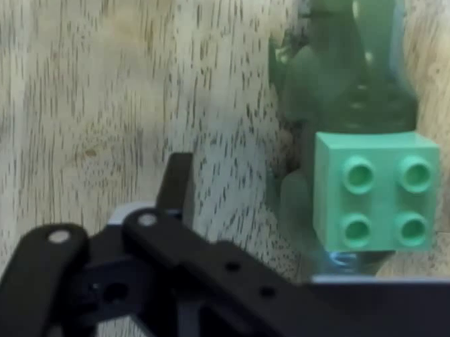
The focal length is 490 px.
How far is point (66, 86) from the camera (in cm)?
19.2
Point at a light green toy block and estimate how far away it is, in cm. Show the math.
Pixel: (376, 174)
Edge pixels: (376, 134), (376, 250)
Size in pixels = 250 − 134 = 116 px
Physical size ≈ 3.3 cm
Depth = focal length × physical size / size in pixels = 490 × 3.3 / 116 = 13.9 cm
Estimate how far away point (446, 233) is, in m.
0.230
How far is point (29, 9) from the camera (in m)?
0.184
